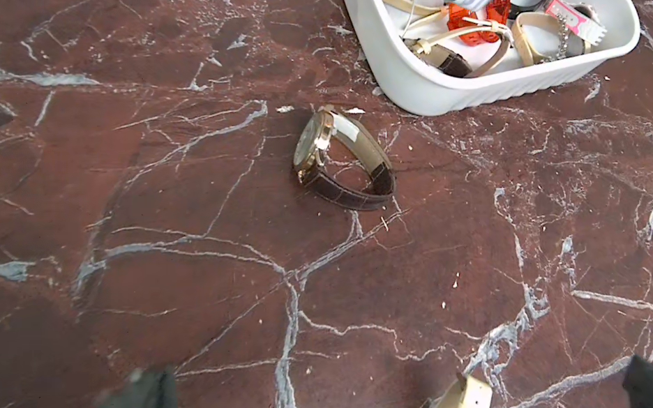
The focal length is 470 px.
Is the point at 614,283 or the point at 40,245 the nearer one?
the point at 40,245

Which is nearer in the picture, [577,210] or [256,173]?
[256,173]

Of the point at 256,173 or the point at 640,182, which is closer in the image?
the point at 256,173

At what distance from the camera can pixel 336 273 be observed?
0.976 ft

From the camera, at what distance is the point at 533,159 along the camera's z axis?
357 mm

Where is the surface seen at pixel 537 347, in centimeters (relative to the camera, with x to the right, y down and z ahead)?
(14.1, 8.8, 31.1)

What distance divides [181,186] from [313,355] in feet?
0.387

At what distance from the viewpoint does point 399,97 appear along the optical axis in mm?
329

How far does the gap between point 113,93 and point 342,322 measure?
0.188 m

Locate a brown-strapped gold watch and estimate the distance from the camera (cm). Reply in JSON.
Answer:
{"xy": [343, 160], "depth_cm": 32.0}

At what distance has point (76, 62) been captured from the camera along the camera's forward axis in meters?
0.302

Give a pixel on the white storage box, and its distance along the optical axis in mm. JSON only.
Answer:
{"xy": [456, 91], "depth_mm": 295}

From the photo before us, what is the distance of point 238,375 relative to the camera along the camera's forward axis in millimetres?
272

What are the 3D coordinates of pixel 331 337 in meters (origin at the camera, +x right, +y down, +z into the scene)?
(0.006, 0.069, 0.286)

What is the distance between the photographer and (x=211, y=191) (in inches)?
11.67

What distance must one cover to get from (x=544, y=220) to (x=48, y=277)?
311mm

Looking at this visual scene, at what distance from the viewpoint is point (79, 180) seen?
0.928ft

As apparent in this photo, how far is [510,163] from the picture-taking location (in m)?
0.351

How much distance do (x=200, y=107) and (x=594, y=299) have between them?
302mm
